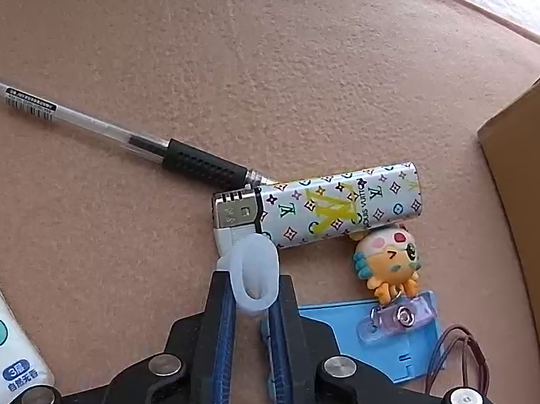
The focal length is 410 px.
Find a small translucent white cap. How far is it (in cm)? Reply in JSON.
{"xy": [250, 264], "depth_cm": 11.4}
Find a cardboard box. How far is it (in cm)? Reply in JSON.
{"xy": [537, 162], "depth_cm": 18.9}
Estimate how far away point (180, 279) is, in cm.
13.3
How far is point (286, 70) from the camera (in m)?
0.19
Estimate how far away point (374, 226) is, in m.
0.15
